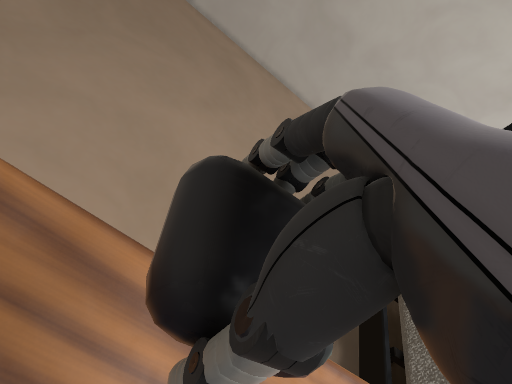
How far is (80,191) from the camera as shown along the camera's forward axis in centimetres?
121.4

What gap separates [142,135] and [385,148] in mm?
1547

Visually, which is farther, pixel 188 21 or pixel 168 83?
pixel 188 21

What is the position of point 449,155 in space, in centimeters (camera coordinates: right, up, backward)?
(3.5, 0.7, -6.4)

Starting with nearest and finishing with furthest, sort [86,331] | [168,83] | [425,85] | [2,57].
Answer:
1. [86,331]
2. [2,57]
3. [168,83]
4. [425,85]

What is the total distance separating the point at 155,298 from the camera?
0.410 feet

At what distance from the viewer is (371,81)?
250.8 cm

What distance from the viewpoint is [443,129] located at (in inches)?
2.89

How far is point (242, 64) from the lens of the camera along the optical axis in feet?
7.964

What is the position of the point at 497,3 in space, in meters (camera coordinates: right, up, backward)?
(1.397, 1.090, -2.069)

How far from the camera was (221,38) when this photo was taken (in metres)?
2.442

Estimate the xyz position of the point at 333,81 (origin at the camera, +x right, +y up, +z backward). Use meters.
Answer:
(0.556, 0.792, -2.565)

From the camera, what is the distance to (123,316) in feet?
1.003

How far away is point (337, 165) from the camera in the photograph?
0.356ft

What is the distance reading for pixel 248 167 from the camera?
0.167 metres

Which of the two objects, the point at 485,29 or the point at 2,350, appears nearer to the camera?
the point at 2,350

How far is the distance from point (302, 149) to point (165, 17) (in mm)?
2309

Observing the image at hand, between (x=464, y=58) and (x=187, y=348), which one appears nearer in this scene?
(x=187, y=348)

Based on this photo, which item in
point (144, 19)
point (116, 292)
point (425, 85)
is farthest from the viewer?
point (425, 85)

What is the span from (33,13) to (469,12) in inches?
91.12

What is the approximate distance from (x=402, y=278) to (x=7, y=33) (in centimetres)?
175.4

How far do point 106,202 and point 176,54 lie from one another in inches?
43.60

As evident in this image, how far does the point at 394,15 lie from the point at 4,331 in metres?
2.522
